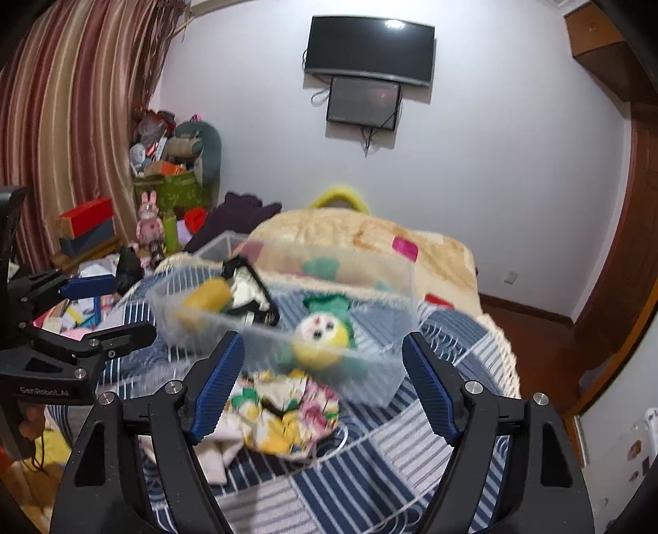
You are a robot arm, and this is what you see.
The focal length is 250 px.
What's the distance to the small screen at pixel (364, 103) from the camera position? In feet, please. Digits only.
3.8

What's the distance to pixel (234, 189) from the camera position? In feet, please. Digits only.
5.6

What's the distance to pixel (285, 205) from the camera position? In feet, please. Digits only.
5.5

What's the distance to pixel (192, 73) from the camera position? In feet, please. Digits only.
4.3

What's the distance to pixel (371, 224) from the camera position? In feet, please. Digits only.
2.6

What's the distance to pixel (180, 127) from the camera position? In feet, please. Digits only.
4.8

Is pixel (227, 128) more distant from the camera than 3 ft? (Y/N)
Y

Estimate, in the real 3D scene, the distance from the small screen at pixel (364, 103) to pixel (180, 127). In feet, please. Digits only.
4.4

